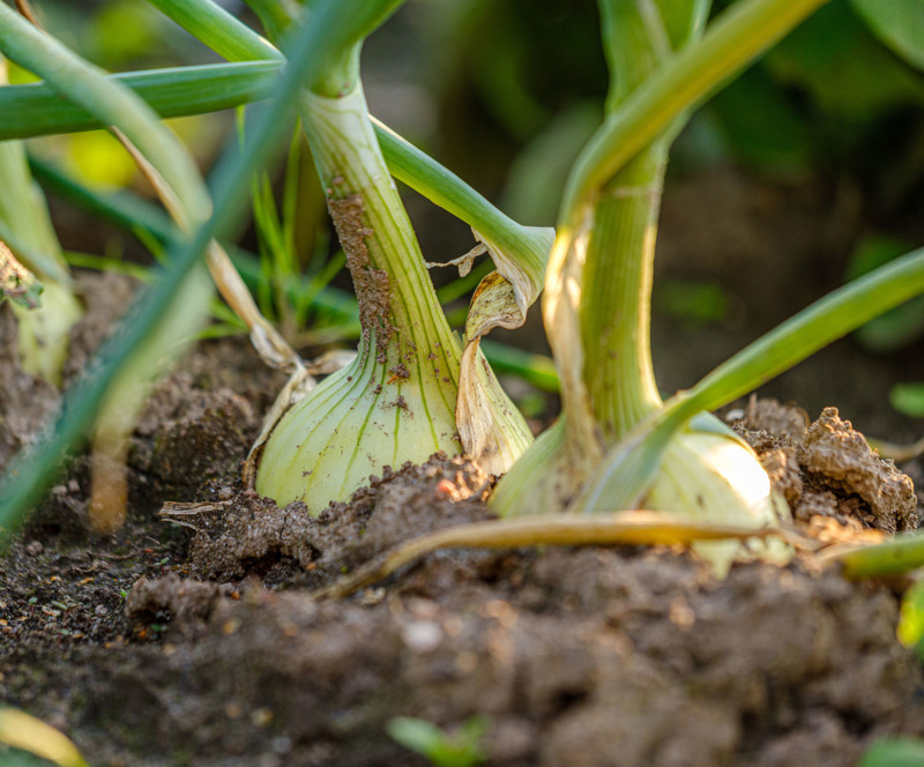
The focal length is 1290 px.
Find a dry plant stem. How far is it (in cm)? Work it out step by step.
Pixel: (545, 535)
Edge pixels: (313, 594), (781, 531)
Size in the image = √((781 - 313)² + (594 - 531)²) = 472 px
Physical size ≈ 11.5 cm
Distance from the camera = focal length × physical size / size in the image = 1290 × 11.5 / 472 = 31.4 cm
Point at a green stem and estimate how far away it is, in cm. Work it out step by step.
Pixel: (621, 297)
Edge pixels: (612, 442), (642, 151)
Size in the image = √((642 - 612)² + (442 - 151)²) = 293 px
Physical size ≈ 7.7 cm
Distance from the camera = focal length × physical size / size in the image = 1290 × 7.7 / 293 = 33.9 cm
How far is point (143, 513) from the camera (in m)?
0.48
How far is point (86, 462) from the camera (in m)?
0.50
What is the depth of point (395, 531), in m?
0.36
